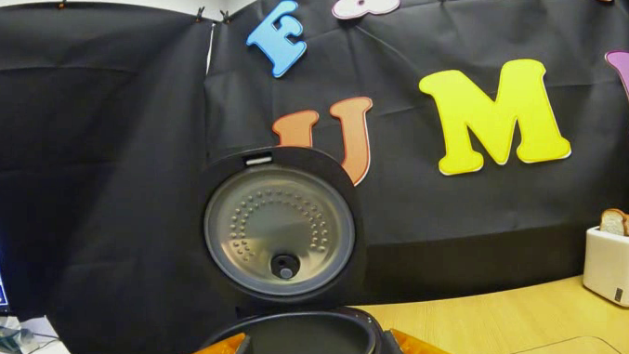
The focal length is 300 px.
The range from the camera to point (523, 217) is 53.7 centimetres.
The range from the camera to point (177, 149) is 89.5 centimetres.
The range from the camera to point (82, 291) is 60.2 centimetres.
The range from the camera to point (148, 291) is 72.8 centimetres.
